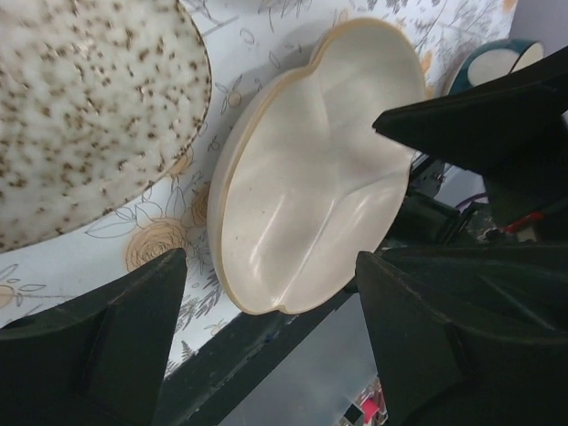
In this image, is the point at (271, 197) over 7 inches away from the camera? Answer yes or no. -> Yes
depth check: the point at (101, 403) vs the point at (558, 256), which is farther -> point at (558, 256)
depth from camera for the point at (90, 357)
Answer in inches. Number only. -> 2.8
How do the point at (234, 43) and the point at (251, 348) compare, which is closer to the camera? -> point at (234, 43)
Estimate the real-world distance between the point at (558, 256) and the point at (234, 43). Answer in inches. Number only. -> 6.7
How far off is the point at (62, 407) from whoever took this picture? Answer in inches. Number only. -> 2.6
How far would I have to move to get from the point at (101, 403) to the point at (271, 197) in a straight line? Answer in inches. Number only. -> 7.5
